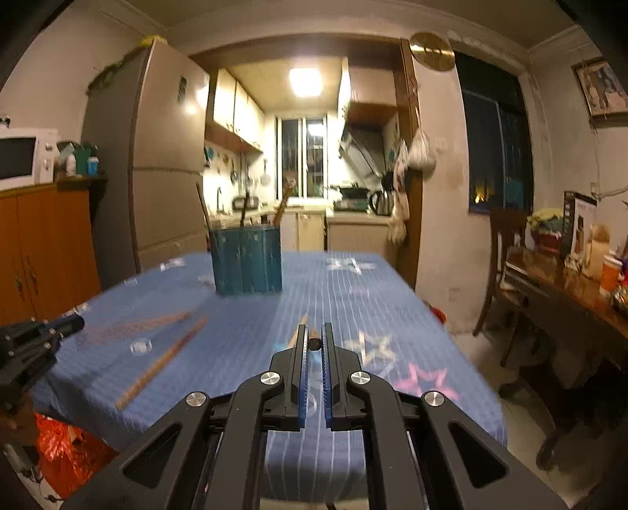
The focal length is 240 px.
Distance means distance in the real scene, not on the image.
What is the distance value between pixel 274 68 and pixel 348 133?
1.068 meters

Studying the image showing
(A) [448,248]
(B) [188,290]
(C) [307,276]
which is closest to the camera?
(B) [188,290]

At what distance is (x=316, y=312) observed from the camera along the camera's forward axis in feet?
1.342

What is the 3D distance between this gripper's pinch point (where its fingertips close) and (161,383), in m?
0.219

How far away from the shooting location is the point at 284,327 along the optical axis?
359mm

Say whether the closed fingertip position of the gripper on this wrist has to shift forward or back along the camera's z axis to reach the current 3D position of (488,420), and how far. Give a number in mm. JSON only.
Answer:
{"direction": "forward", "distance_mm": 19}

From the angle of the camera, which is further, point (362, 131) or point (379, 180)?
point (379, 180)

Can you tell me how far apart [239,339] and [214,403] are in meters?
0.273

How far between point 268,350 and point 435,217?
1389 millimetres

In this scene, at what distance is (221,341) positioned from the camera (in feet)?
1.039

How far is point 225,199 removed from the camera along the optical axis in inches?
116.34

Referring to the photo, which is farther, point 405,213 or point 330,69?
point 330,69

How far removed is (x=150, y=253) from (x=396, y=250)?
155.2 centimetres

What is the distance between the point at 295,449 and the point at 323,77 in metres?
2.938

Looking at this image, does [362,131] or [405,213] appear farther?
[362,131]

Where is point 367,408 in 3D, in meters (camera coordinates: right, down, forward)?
(0.017, 0.045, 0.066)

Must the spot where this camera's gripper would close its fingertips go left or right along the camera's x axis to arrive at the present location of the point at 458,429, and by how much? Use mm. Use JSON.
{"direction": "right", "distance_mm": 42}

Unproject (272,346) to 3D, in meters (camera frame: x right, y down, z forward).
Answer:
(-0.055, 0.107, 0.310)

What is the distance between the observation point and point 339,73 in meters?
1.933

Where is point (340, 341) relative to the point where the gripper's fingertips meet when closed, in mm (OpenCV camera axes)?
(37, 65, 192)

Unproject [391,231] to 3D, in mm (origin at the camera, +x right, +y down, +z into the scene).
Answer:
(514, -233, 1521)

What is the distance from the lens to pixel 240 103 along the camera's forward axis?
85.08 inches

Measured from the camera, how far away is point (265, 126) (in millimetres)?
3161

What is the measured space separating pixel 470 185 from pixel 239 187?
3039 mm

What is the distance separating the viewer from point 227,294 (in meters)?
0.484

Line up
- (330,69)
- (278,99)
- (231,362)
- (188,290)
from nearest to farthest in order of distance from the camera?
1. (231,362)
2. (188,290)
3. (330,69)
4. (278,99)

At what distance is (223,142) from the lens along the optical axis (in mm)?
2452
